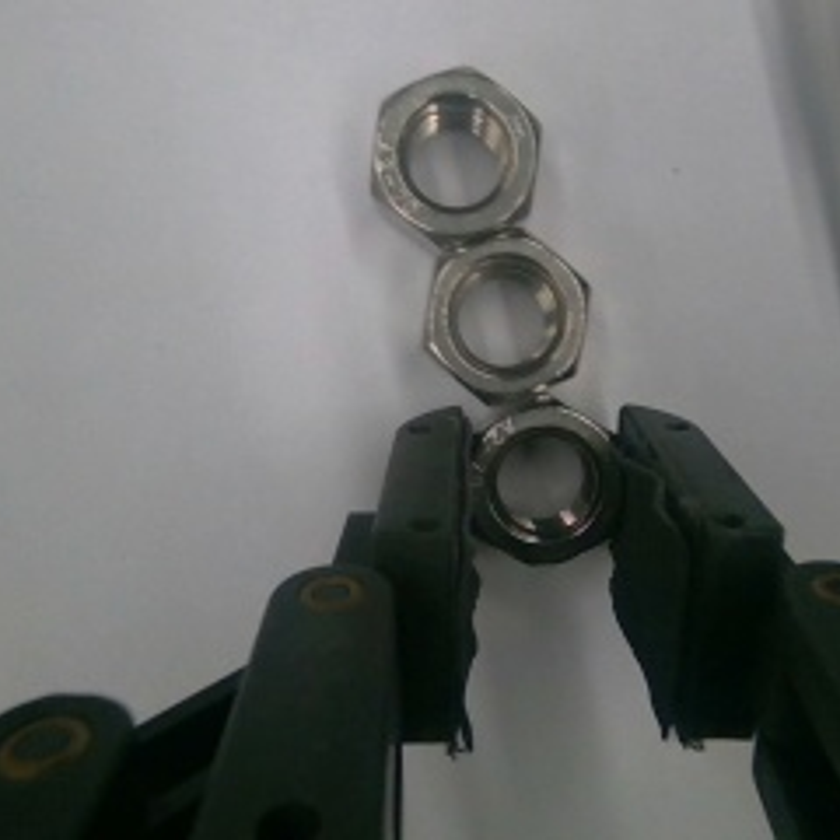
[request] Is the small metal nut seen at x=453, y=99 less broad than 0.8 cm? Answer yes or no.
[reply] No.
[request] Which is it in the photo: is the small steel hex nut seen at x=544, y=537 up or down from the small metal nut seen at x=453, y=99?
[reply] Down.
